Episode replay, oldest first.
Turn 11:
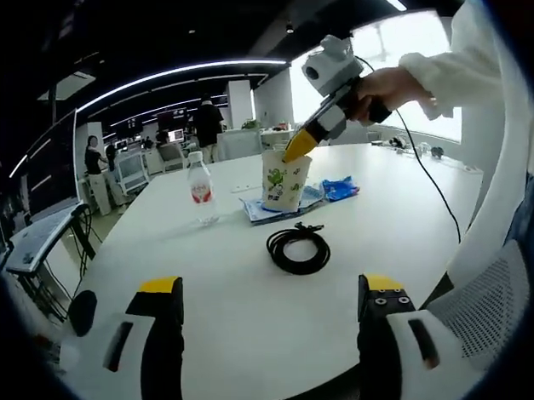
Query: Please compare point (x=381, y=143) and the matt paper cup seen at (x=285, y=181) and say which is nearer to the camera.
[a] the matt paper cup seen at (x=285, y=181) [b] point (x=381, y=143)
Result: a
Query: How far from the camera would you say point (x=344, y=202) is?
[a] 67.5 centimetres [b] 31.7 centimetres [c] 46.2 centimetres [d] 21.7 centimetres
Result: c
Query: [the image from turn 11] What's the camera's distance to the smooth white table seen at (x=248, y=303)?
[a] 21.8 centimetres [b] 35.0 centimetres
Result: a
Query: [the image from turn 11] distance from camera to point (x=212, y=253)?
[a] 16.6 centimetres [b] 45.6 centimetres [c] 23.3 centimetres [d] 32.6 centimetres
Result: d
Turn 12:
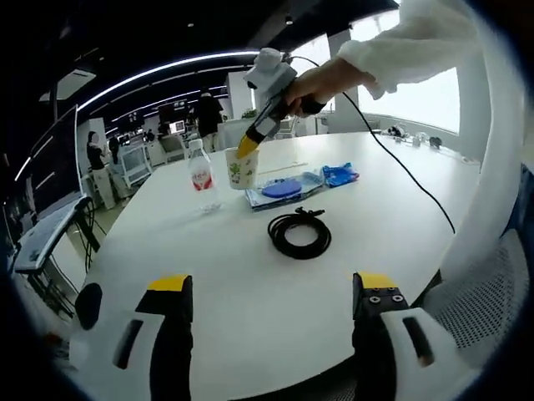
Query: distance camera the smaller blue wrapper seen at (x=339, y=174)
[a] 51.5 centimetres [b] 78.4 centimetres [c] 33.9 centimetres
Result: a
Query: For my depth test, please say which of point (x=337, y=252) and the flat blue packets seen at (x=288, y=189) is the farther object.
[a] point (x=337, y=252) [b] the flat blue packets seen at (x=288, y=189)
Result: b
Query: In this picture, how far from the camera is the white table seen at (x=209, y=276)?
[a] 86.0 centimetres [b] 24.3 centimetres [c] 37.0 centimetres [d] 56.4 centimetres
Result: b
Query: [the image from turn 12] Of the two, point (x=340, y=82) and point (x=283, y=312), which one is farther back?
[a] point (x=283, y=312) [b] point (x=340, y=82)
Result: b
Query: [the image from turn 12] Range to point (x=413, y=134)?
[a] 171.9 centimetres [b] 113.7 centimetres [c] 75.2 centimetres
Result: a
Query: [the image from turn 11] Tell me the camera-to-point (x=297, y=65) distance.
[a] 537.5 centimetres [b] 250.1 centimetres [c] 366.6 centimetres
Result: c
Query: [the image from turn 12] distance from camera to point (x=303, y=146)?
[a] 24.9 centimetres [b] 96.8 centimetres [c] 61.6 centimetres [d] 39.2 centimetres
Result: b
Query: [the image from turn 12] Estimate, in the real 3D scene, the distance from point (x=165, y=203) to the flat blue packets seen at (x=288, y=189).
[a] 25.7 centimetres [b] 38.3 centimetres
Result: b
